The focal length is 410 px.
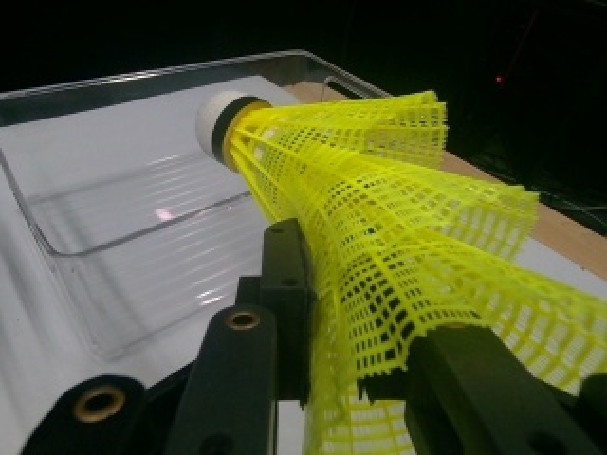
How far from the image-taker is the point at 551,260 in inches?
12.59

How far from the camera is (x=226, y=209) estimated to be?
20.0 cm

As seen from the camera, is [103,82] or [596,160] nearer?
[103,82]

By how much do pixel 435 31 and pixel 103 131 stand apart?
1.29 metres

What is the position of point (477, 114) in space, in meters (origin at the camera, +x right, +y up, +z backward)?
(0.735, 0.479, -1.774)

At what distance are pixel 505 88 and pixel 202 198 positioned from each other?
5.918 ft

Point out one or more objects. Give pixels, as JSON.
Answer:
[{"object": "yellow mesh shuttlecock", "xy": [370, 217]}, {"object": "clear plastic tray", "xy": [122, 181]}]

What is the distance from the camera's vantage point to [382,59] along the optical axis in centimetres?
139.7

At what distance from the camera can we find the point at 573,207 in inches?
61.32

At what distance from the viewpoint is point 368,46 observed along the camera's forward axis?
1.38m

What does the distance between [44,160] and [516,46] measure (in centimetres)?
187.3

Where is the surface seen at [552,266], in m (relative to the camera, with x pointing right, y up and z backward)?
(0.188, -0.029, -0.316)

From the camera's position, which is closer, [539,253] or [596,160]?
[539,253]

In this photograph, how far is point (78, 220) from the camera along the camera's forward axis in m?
0.28

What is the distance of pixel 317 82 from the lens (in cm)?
37.6

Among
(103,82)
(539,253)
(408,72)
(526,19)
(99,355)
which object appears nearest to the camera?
(99,355)

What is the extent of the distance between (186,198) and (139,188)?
0.122ft

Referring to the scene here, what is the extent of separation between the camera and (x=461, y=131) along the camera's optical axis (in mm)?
1688
